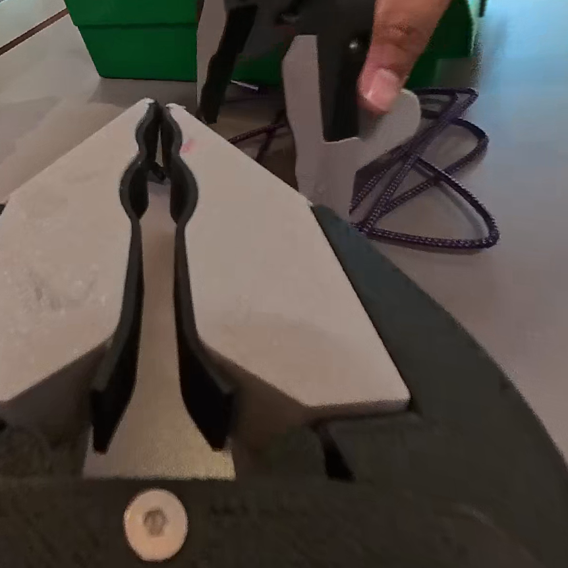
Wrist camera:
[INFO] the green bin seen at (132, 15) distance to camera: 345 millimeters
[INFO] the surface at (314, 91) distance to camera: 198 millimeters
[INFO] the surface at (499, 275) distance to camera: 244 millimeters
[INFO] the surface at (263, 339) distance to camera: 77 millimeters
[INFO] the surface at (27, 319) distance to camera: 71 millimeters
[INFO] the surface at (386, 269) distance to camera: 90 millimeters
[INFO] camera depth of the surface at (147, 16): 341 millimeters
